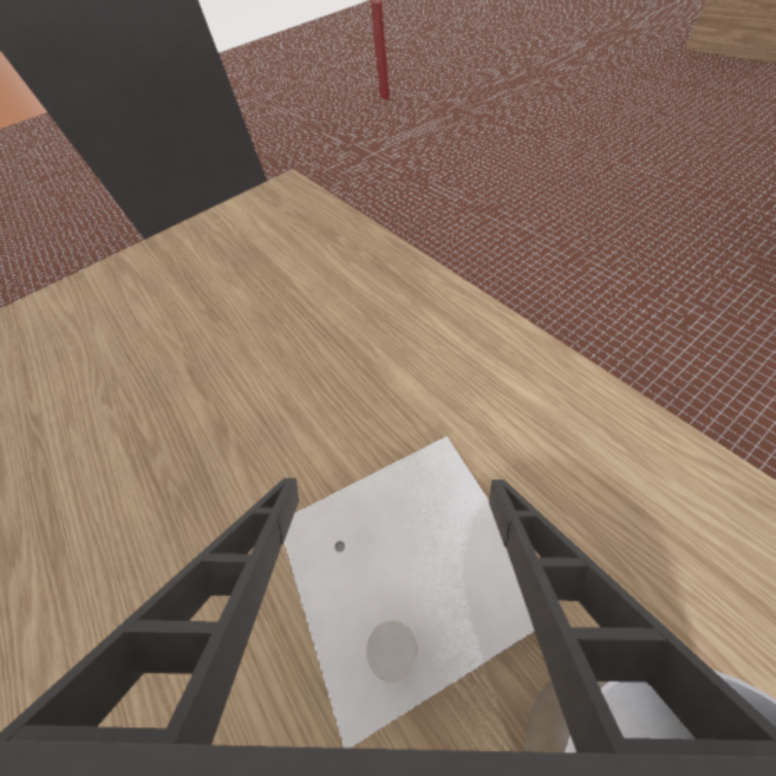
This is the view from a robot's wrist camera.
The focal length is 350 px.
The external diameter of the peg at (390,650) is 2.8 cm.
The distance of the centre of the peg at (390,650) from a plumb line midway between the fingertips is 5.5 cm.
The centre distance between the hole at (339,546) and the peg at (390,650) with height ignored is 7.0 cm.
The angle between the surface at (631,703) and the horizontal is 0°.
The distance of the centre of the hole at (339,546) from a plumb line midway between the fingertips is 5.3 cm.
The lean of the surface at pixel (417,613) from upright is 90°.
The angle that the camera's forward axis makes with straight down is 33°.
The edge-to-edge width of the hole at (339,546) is 0.8 cm.
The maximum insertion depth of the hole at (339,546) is 0.9 cm.
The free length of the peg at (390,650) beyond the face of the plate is 2.0 cm.
